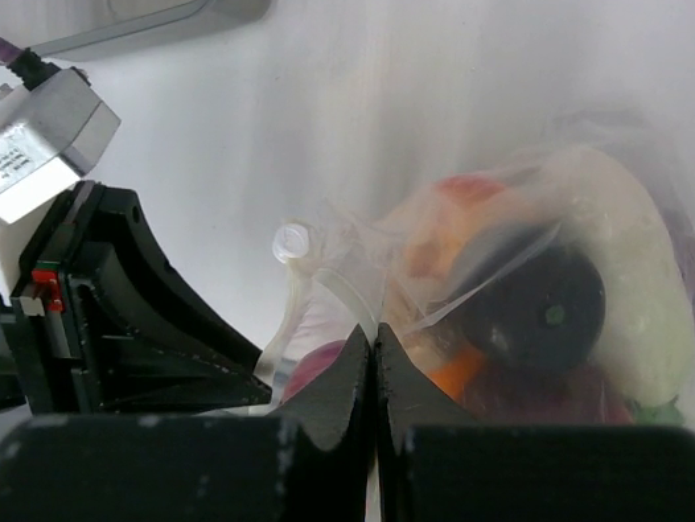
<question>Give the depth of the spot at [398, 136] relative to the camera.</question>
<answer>Around 0.401 meters.</answer>
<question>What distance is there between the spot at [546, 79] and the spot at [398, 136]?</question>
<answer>Somewhere around 0.114 meters.</answer>
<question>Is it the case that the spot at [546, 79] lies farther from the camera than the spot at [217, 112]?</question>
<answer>No.</answer>
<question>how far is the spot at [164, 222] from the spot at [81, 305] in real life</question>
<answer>Roughly 0.338 meters.</answer>
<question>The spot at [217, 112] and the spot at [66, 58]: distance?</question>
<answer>0.229 meters or so.</answer>
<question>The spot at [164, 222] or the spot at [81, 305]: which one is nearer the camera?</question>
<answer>Pretty sure it's the spot at [81, 305].</answer>
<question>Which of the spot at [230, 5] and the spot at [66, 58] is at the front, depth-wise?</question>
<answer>That's the spot at [230, 5].</answer>
